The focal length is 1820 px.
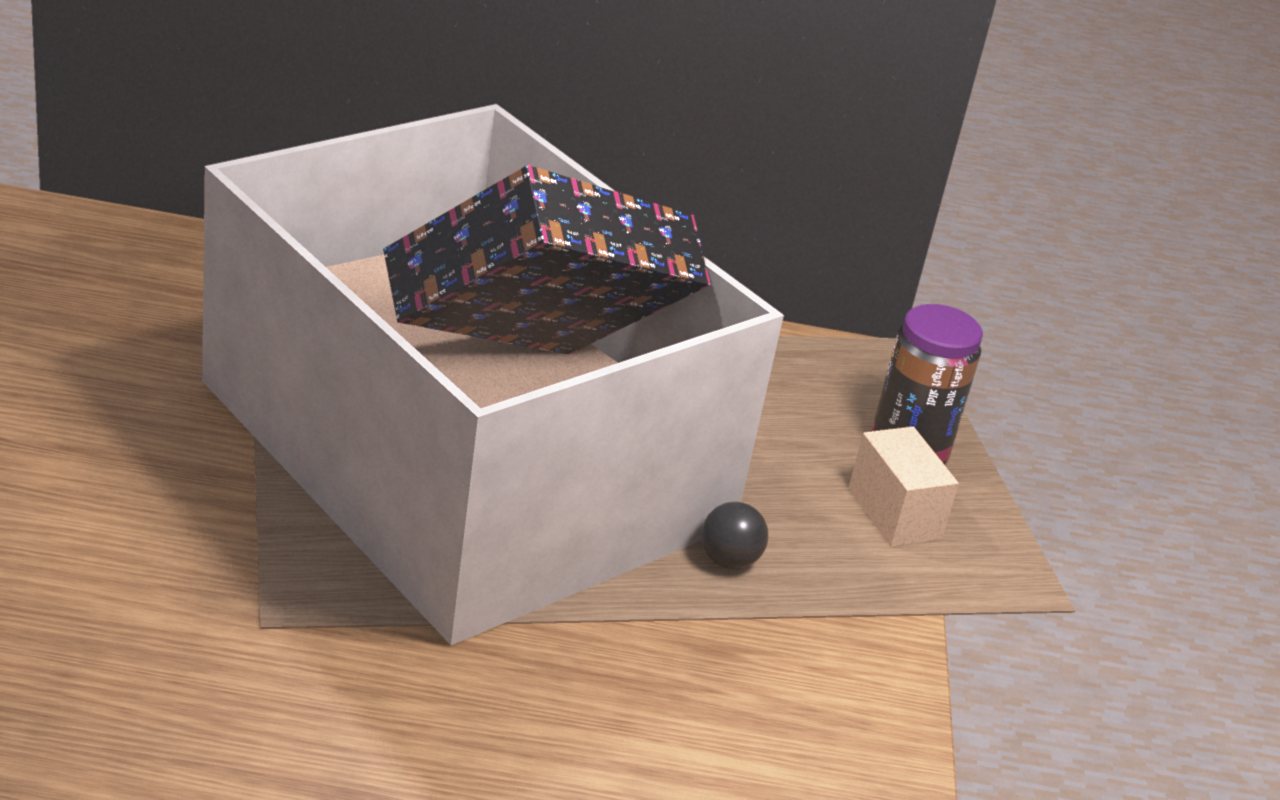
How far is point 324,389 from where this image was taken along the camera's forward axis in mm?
1468

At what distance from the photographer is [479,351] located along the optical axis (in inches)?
61.09

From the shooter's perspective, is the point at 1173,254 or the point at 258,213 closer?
the point at 258,213

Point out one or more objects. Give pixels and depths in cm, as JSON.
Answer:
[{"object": "box", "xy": [544, 263], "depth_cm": 138.3}]

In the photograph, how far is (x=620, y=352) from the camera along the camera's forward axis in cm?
164.3

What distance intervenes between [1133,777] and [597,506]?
1.245 meters

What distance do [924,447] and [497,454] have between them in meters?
0.460

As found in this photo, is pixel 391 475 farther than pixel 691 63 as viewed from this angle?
No

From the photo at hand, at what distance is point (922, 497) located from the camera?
1.578 metres

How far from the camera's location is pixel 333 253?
166.1cm

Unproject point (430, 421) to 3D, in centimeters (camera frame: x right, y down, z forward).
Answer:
(-15.5, 1.6, 134.8)

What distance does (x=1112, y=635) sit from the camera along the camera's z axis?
8.641 feet

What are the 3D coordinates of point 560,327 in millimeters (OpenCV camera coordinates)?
(-66, -61, 1524)

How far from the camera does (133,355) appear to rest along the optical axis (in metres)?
1.673

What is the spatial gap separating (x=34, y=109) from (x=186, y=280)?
1.841 m

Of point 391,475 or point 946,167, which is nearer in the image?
point 391,475

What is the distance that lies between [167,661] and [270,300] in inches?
12.33

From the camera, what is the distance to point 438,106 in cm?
202.3
